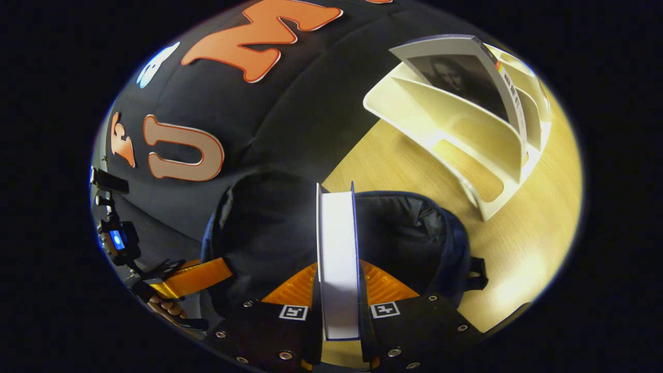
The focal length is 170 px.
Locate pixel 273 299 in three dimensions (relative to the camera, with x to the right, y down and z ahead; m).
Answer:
(-0.037, 0.076, 0.077)

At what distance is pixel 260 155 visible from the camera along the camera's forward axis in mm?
417

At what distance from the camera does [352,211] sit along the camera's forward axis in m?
0.16

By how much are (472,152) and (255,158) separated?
51.9cm

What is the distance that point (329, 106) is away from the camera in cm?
40.7

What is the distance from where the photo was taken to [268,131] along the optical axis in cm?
37.9

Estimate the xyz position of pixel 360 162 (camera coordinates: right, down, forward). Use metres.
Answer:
(0.083, -0.093, 0.487)

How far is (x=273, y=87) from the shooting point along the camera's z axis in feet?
1.00

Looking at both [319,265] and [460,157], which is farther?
[460,157]

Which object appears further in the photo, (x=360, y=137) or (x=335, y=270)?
(x=360, y=137)

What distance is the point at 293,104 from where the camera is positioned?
0.36 meters

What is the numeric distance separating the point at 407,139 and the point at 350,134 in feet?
0.59

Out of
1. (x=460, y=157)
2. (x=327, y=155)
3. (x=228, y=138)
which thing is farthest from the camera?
(x=327, y=155)

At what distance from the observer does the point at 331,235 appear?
14.9cm

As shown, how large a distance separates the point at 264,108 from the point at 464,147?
18.04 inches

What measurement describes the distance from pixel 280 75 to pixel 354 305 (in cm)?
47.5

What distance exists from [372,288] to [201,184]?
595 millimetres

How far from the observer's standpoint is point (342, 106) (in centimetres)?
42.2

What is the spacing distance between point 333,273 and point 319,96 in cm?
44.1

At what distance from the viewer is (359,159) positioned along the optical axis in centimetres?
49.2

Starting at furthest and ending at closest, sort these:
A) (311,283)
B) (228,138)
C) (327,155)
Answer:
(327,155) → (228,138) → (311,283)

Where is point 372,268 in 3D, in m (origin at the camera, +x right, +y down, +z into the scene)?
(0.034, 0.076, 0.127)

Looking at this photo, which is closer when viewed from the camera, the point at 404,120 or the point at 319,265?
the point at 319,265
